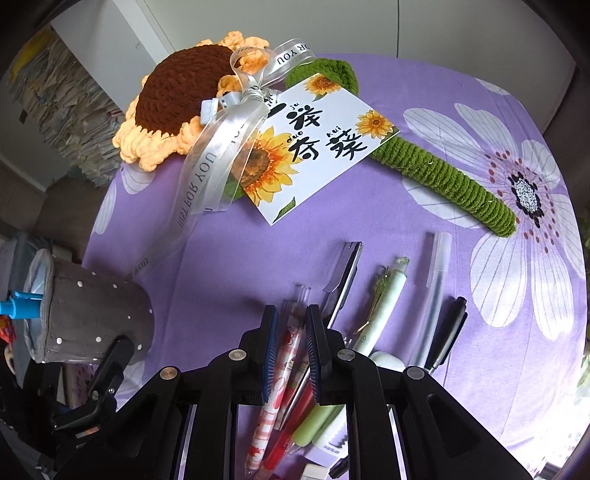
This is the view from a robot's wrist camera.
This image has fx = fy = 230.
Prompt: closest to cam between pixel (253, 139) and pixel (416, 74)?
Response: pixel (253, 139)

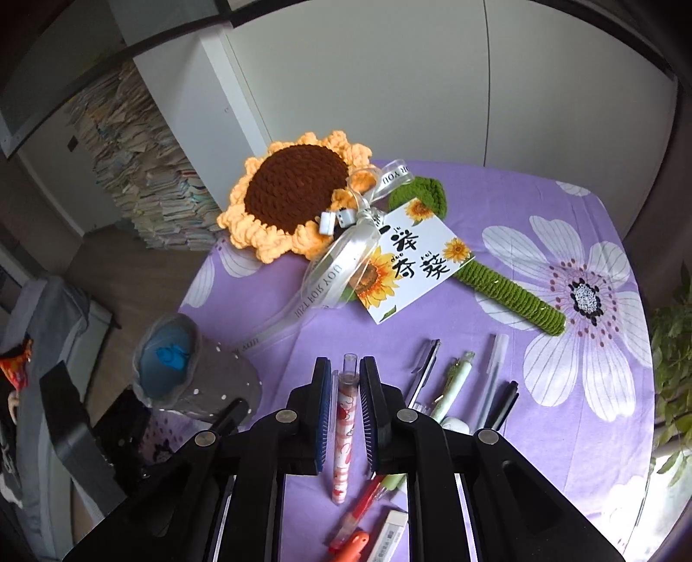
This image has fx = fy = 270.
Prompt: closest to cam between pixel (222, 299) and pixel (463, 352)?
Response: pixel (463, 352)

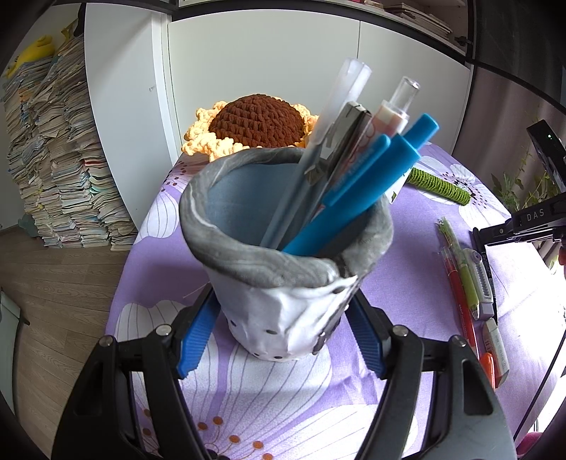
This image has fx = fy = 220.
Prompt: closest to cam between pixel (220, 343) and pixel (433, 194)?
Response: pixel (220, 343)

